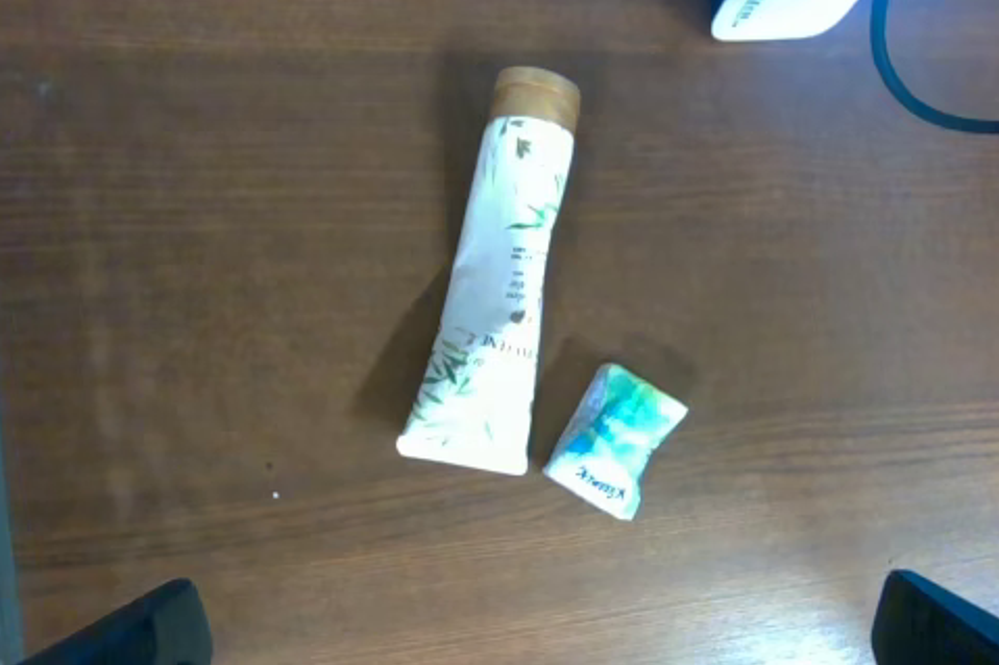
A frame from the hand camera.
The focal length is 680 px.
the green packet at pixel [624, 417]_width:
5 cm
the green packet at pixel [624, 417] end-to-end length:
7 cm
